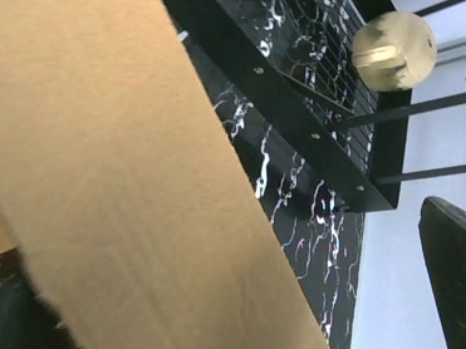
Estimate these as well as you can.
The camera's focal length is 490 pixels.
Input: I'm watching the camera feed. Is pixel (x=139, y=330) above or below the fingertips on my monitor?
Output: below
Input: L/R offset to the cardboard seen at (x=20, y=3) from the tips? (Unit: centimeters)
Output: left 5
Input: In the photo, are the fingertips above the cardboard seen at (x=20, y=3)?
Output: no
